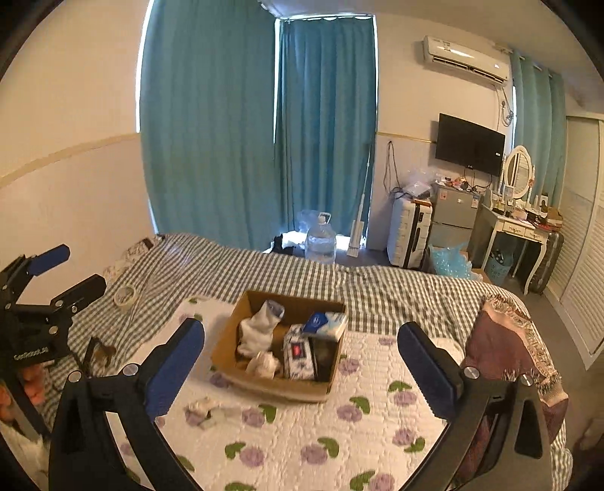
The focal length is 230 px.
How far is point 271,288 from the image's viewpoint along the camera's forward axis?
25.83 inches

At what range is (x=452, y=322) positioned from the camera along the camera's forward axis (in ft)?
1.694

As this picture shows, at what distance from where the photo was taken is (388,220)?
7.005ft

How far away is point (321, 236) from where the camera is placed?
181.3 centimetres

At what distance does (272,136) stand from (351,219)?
1.121 m

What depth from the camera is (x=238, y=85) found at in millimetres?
1275

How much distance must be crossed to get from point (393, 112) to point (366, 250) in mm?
1366

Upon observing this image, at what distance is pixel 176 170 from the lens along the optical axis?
39.60 inches

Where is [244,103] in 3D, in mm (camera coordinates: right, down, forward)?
(-416, -1091, 1405)

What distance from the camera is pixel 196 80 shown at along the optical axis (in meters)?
0.911

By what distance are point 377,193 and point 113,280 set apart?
2.106 meters

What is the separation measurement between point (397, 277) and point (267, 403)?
0.517 meters

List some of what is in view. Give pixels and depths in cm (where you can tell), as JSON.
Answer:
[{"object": "white floral quilt", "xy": [340, 446], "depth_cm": 29.5}, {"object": "dressing table", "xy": [521, 230]}, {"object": "checked bedsheet", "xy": [378, 291], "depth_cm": 61.1}, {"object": "tape roll", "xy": [125, 295], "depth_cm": 61.6}, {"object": "water jug", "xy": [320, 242]}, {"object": "suitcase", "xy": [410, 234], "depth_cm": 172.8}]

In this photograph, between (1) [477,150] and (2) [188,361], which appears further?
(1) [477,150]

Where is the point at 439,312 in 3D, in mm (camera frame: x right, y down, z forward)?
(394, 167, 566)

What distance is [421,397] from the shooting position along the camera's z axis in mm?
355

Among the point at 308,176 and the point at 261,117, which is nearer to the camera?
the point at 261,117

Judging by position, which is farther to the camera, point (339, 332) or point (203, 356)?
point (203, 356)
